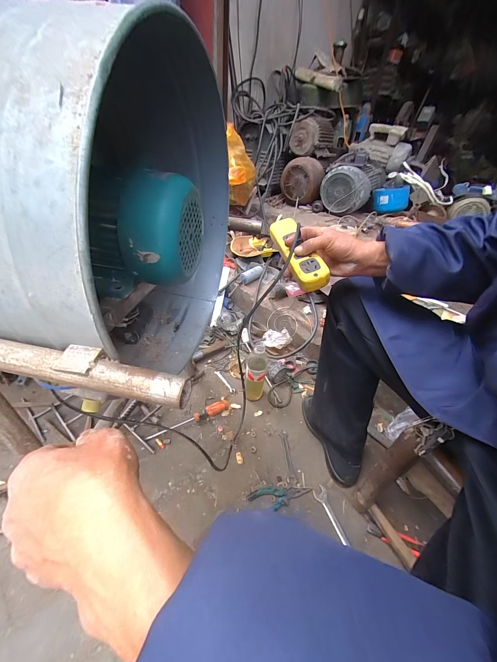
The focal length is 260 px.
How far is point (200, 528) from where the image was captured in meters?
0.600

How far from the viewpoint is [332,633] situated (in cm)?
10.3

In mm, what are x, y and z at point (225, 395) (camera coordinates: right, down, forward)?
(-75, 216, 887)

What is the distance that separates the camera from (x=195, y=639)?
0.103 meters

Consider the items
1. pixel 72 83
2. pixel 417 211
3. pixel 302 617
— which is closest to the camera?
pixel 302 617

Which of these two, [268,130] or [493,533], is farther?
[268,130]

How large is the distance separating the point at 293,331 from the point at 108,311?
773 mm

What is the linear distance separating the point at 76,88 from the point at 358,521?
85.7 centimetres

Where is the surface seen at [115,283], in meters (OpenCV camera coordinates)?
(-0.179, -0.065, 0.351)

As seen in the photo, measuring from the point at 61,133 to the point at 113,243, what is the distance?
156 mm

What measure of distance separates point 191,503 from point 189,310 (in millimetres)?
469

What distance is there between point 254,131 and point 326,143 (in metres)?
0.443

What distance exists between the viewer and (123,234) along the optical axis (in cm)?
28.6

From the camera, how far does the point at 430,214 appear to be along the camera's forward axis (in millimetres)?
1392

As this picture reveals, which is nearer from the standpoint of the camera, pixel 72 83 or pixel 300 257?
pixel 72 83

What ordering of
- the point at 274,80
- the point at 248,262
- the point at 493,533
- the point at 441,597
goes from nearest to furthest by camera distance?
the point at 441,597, the point at 493,533, the point at 248,262, the point at 274,80

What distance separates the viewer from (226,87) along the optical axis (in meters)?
1.383

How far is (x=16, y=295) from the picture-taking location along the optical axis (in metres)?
0.190

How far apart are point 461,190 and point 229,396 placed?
1721 mm

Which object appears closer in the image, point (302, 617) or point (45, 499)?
point (302, 617)

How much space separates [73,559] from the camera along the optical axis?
139 millimetres

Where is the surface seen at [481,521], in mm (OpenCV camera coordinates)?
(226, 183, 254)

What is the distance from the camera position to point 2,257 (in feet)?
0.571
